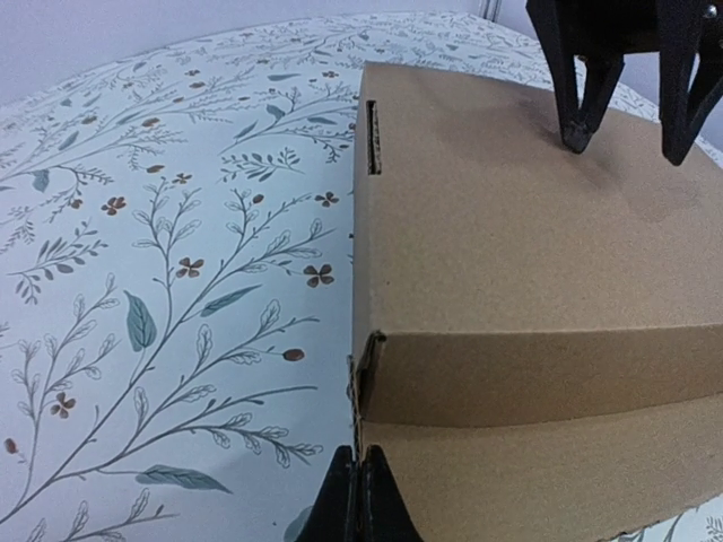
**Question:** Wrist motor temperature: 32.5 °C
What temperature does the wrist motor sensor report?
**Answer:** 32.5 °C

**Question:** How far off is point (89, 454) from whoever took this picture?
**Answer:** The camera is 0.108 m from point (89, 454).

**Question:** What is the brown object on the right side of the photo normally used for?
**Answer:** It is normally used for packing, storing or shipping things.

**Question:** I want the depth gap: how far behind point (479, 411) is the slit at (375, 136)?
**Answer:** The slit at (375, 136) is 0.031 m farther back.

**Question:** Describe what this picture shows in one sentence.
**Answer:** Black gripper fingers are at a brown cardboard box with its flap open, on a white surface printed with leaves and small flowers.

**Question:** From this vantage point, how far off is point (149, 197)?
**Answer:** Close to 0.204 m.

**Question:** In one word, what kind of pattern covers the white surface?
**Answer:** Floral

**Question:** I'd like the distance from the camera to point (643, 351).
**Answer:** I'd estimate 0.098 m.

